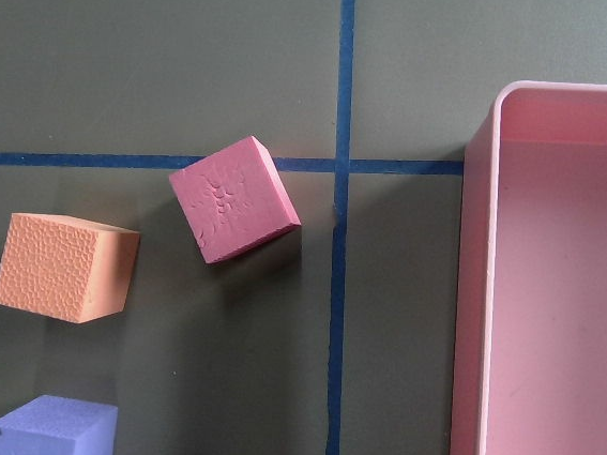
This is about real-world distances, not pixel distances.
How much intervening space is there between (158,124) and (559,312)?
320 mm

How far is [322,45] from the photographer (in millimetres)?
364

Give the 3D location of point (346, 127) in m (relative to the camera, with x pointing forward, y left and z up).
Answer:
(0.361, -0.031, 0.073)

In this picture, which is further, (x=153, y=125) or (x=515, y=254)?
(x=153, y=125)

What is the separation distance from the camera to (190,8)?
374 millimetres

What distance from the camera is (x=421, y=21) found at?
357 mm

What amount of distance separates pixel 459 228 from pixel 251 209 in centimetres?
15.2

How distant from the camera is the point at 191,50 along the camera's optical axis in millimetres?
374

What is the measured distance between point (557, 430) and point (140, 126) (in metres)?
0.37

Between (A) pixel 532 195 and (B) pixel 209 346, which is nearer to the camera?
(A) pixel 532 195

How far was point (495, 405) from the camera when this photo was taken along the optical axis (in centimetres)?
34.5

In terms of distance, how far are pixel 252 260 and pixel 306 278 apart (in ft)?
0.14

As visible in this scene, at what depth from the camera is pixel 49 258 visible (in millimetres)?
318

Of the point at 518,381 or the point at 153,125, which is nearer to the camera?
the point at 518,381

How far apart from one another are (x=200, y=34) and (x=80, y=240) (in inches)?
6.89

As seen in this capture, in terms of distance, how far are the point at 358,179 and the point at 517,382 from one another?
18.2cm

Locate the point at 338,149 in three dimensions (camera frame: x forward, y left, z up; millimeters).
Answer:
(362, -26, 57)

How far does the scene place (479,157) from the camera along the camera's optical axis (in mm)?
293

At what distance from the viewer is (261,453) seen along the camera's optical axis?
0.36 m

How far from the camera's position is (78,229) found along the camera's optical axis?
31.7 cm

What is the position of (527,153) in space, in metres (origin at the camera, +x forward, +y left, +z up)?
(0.346, -0.158, 0.052)
